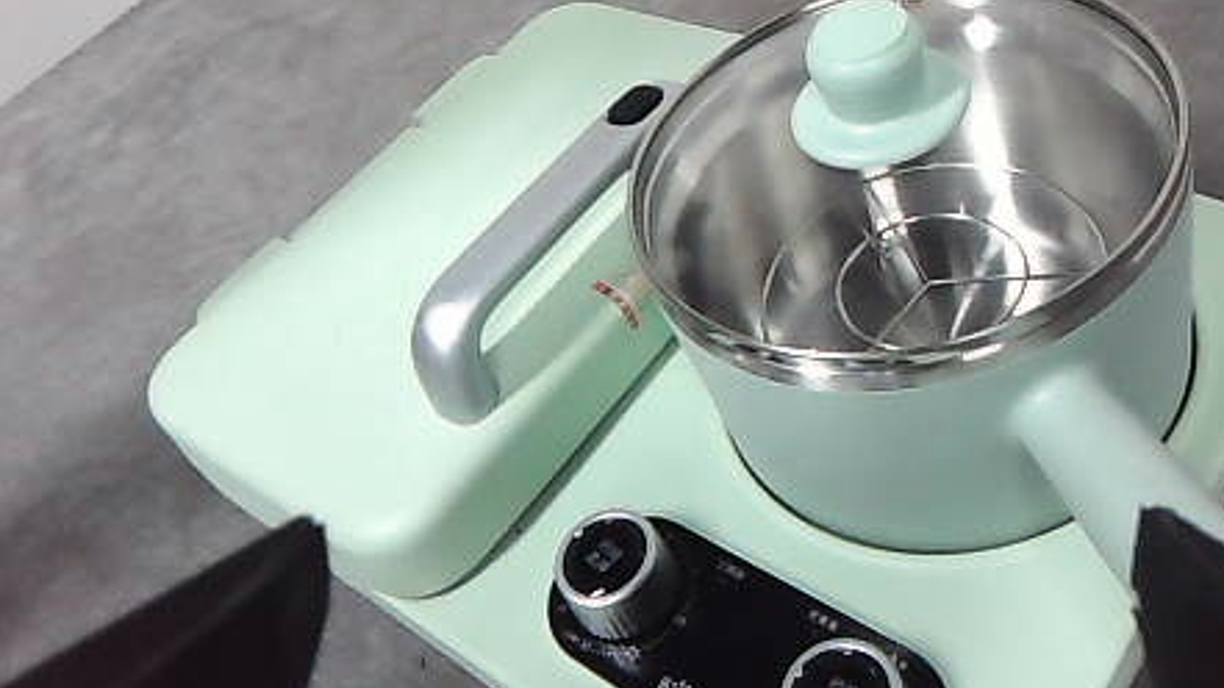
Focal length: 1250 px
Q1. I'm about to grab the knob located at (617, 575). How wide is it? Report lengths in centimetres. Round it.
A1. Approx. 3 cm.

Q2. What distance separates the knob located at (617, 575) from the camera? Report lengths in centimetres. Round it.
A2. Approx. 36 cm.

